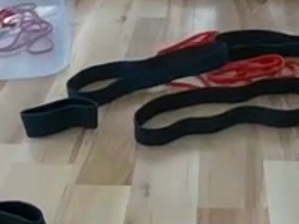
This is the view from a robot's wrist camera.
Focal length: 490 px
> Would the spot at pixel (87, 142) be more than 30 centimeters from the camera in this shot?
Yes.
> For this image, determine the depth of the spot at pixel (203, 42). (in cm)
About 46.6 centimeters.
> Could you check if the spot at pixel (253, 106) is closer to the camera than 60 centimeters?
Yes.
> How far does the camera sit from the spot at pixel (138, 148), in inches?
About 13.9 inches.
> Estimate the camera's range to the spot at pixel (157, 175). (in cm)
About 32.5 centimeters.
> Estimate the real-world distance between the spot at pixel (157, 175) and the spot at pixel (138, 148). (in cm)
About 3.5 centimeters.
